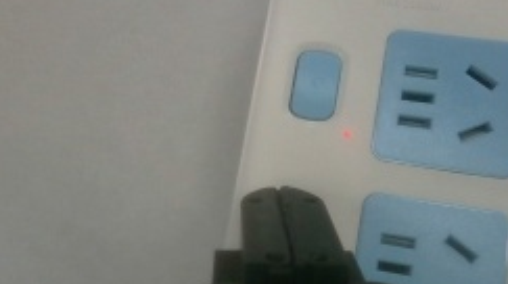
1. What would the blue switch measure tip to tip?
It comes to about 18 mm.
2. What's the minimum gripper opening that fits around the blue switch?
Just about 12 mm.
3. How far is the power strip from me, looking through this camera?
Its depth is about 109 mm.
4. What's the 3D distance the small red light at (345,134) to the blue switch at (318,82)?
About 15 mm.
